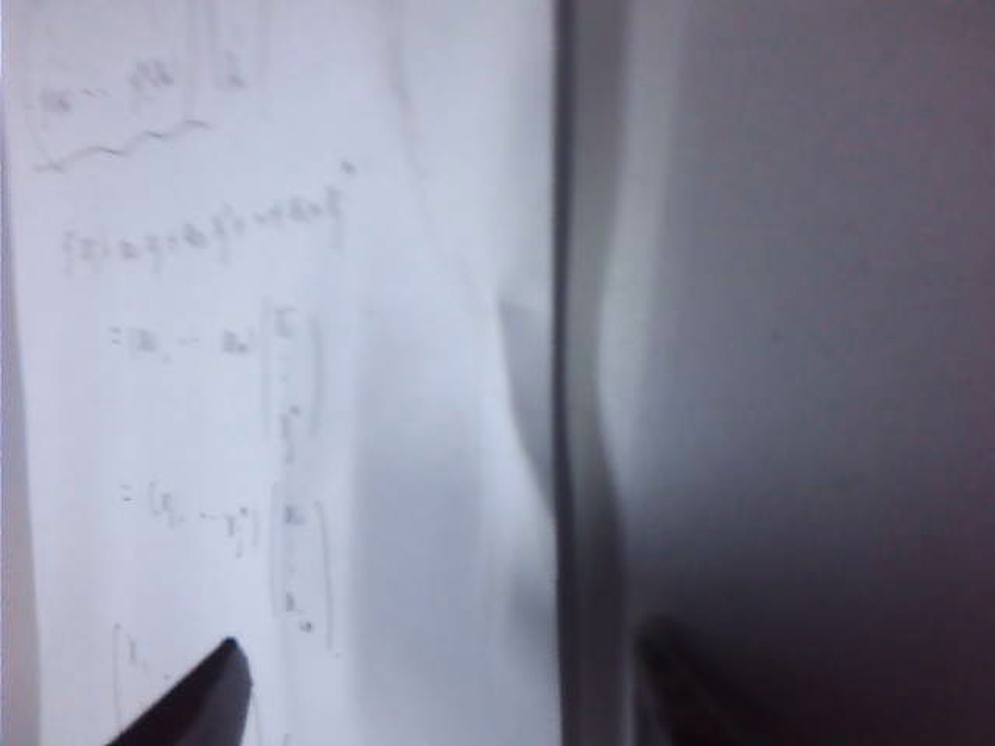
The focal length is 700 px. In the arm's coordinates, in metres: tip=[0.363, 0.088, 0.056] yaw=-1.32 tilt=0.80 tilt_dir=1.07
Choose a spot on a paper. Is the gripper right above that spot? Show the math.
Paper: at (277, 252)
Spot straight below the gripper: (540, 598)
Error right in the picture: about -0.065 m
Error up in the picture: about 0.059 m
Picture right, in the arm's axes = (cos(yaw), sin(yaw)) = (cos(-1.32), sin(-1.32)) = (0.248, -0.969)
Picture up, in the arm's axes = (-sin(yaw), cos(yaw)) = (0.969, 0.248)
Move = error right * picture right + error up * picture up = -0.065 * (0.248, -0.969) + 0.059 * (0.969, 0.248) = (0.041, 0.078) m
Goal = tip + move = (0.363, 0.088) + (0.041, 0.078) = (0.404, 0.166) m
Distance to move = sqrt(0.041^2 + 0.078^2) = 0.088 m
Lined up (within 0.02 m)? 0.088 >= 0.02, so no
